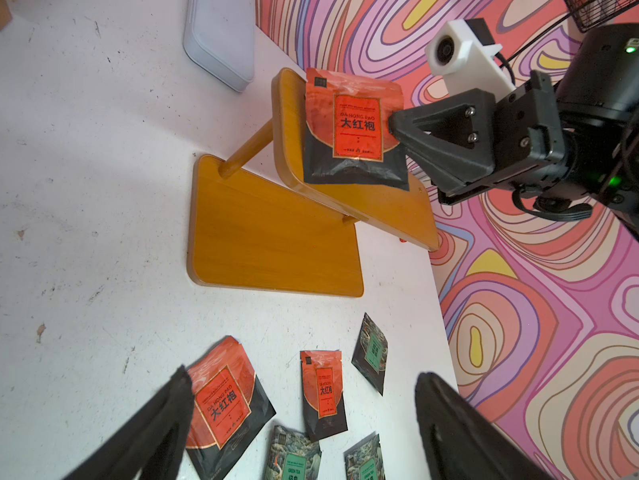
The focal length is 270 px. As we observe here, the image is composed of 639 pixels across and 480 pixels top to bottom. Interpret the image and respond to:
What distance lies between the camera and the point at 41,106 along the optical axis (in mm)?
193

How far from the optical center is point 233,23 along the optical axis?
0.351 meters

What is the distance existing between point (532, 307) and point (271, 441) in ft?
2.283

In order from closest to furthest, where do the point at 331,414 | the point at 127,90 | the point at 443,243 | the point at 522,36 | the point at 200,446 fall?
1. the point at 200,446
2. the point at 127,90
3. the point at 331,414
4. the point at 522,36
5. the point at 443,243

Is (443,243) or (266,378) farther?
(443,243)

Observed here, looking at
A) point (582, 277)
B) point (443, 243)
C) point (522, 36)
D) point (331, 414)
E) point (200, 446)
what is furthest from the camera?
point (443, 243)

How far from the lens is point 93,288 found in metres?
0.190

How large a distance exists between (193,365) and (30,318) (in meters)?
0.116

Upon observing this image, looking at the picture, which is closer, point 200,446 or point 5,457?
point 5,457

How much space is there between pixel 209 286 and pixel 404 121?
22.2 centimetres

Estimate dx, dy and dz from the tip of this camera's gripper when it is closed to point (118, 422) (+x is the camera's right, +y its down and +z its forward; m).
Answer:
(-0.137, 0.071, 0.086)

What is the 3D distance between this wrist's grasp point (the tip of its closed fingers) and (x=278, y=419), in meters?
0.228

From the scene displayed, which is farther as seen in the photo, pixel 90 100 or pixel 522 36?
pixel 522 36

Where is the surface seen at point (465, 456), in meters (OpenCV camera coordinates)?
(0.037, 0.052, 0.071)

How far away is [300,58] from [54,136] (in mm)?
466

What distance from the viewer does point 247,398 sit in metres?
0.254

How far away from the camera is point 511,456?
0.063 metres

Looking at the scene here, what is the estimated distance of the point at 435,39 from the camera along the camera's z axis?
25.1cm

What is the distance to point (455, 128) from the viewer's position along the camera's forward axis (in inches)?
9.01

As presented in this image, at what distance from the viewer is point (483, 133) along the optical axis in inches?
8.34

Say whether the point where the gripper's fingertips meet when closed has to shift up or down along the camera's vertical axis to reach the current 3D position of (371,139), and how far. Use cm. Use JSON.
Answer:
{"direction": "up", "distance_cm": 11.8}

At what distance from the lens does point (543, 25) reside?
21.98 inches

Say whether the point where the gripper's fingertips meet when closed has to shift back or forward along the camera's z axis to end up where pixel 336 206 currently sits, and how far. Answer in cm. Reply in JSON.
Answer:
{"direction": "forward", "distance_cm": 12.2}

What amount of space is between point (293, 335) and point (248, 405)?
0.295 feet

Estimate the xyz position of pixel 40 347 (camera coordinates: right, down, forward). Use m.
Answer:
(-0.179, 0.065, 0.162)

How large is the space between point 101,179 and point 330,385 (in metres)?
0.323

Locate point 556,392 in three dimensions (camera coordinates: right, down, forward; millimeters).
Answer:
(518, 312, 621)
